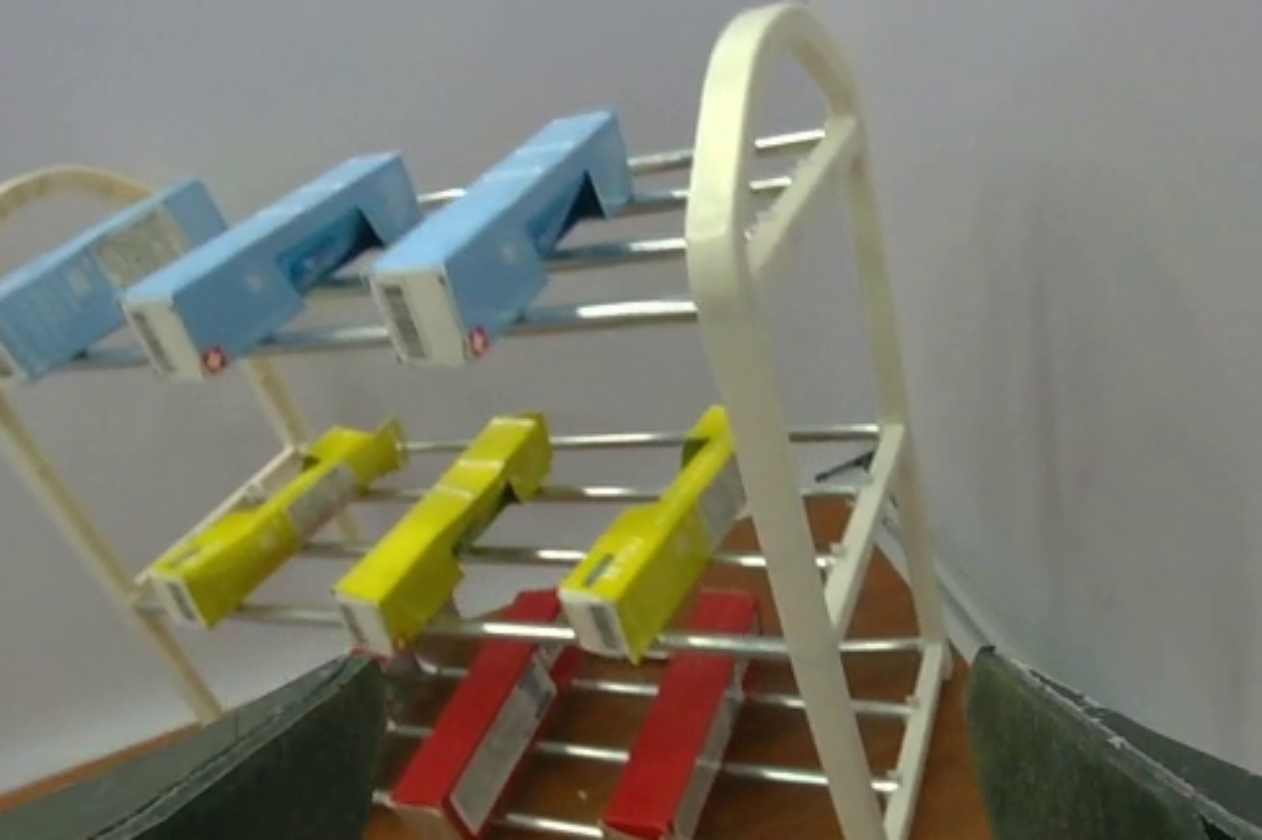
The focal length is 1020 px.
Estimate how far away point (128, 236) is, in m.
0.514
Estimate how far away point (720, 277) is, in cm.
32.9
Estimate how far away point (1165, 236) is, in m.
0.410
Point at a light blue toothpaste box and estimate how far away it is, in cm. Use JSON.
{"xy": [461, 277], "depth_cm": 33.8}
